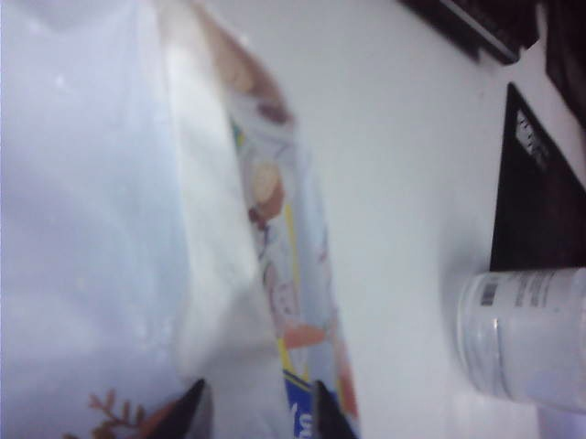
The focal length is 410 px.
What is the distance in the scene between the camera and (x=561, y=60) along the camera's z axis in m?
0.49

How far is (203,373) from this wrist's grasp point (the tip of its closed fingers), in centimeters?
5.0

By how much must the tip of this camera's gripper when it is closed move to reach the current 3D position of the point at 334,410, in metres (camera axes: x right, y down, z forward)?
(0.016, 0.000, -0.012)

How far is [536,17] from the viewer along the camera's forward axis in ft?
1.05

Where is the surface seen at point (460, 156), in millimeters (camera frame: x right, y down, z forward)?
(117, -47, 306)

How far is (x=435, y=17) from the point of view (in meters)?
0.31

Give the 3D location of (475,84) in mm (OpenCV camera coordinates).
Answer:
(143, -112, 343)

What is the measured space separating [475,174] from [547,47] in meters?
0.29

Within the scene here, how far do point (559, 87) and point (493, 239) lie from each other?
11.35 inches

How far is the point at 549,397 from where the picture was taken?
0.23m

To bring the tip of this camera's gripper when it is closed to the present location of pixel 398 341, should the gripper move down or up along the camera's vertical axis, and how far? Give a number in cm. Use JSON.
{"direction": "down", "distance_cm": 2.8}

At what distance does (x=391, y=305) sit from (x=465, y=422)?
3.93 inches

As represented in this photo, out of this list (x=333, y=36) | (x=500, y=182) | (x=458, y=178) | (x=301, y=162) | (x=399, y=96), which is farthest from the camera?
(x=500, y=182)

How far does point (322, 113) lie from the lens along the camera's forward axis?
0.21 m

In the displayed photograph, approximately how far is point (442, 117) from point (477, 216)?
0.08 meters

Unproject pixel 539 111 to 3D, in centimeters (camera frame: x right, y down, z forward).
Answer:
(25.1, -11.5, 43.9)

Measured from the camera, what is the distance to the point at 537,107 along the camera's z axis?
17.07 inches

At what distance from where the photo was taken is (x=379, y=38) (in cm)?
26.0

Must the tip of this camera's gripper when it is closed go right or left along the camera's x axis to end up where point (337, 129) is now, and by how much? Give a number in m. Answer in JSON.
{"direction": "right", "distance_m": 0.029}

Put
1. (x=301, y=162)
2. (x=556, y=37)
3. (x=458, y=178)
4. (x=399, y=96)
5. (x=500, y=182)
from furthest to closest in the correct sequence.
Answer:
1. (x=556, y=37)
2. (x=500, y=182)
3. (x=458, y=178)
4. (x=399, y=96)
5. (x=301, y=162)

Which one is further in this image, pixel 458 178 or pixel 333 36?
pixel 458 178

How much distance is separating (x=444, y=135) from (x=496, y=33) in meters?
0.09

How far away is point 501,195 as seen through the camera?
341 millimetres

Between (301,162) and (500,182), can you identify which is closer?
(301,162)

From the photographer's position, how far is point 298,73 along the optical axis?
0.21 meters

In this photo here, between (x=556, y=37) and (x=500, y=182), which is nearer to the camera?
(x=500, y=182)

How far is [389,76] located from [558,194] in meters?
0.28
